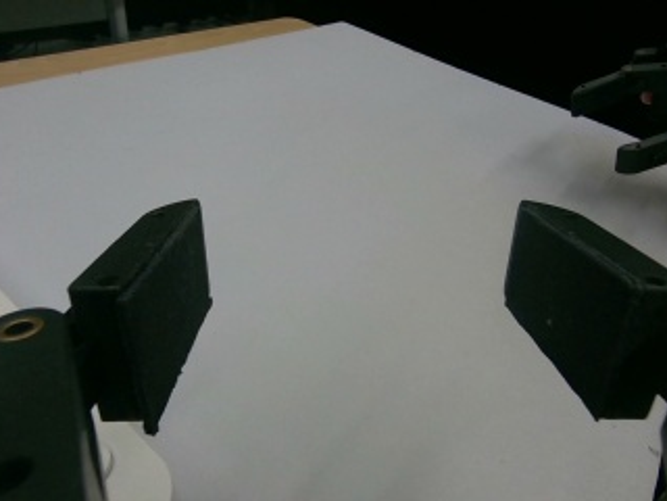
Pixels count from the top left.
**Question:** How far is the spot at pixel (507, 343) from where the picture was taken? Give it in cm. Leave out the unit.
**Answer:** 25.2

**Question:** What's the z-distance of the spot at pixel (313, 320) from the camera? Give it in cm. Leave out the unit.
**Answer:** 24.3

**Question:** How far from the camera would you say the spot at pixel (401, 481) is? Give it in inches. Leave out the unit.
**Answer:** 7.3

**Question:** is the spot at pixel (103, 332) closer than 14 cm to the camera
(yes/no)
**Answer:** yes

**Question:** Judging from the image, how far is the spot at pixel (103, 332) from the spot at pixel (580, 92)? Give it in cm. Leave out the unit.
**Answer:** 41.0

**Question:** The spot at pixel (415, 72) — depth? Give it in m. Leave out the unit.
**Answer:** 0.582

